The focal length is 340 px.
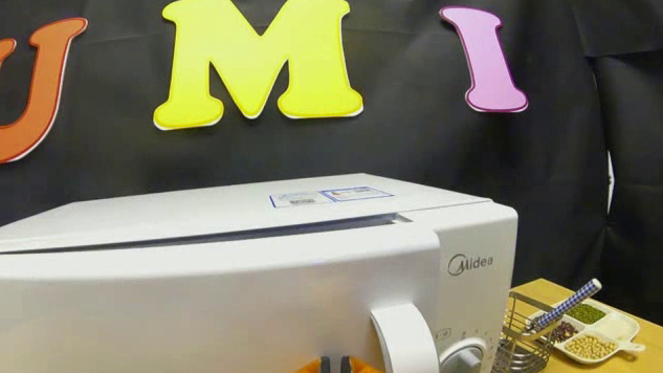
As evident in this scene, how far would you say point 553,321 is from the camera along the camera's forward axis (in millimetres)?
246

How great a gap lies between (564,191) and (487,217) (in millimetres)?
649

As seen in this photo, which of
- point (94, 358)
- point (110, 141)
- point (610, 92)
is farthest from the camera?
point (610, 92)

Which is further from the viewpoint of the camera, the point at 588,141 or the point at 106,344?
the point at 588,141

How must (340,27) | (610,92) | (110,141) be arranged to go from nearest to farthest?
(110,141)
(340,27)
(610,92)

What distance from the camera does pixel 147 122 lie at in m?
0.456

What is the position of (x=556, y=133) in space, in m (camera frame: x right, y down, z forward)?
(0.511, -0.151, 0.635)

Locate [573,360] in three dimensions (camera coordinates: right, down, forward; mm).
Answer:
(291, 231, 270)

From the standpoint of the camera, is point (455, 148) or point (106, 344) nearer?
point (106, 344)

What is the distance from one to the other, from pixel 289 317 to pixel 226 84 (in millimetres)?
472

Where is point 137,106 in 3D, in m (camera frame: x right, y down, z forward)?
(-0.303, -0.149, 0.449)

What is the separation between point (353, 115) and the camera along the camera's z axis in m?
0.549

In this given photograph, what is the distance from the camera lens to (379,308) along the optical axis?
5.34 inches

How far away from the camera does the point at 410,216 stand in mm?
165

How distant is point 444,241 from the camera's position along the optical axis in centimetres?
15.3

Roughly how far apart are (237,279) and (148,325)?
48mm

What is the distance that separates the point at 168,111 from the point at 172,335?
44.7cm

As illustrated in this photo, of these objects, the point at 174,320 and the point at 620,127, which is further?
the point at 620,127

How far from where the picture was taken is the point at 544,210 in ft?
2.031

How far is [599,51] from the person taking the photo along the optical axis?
62.1 centimetres

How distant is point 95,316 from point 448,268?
0.169 m

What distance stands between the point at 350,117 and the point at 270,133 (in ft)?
0.441

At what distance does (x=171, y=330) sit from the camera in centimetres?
11.6
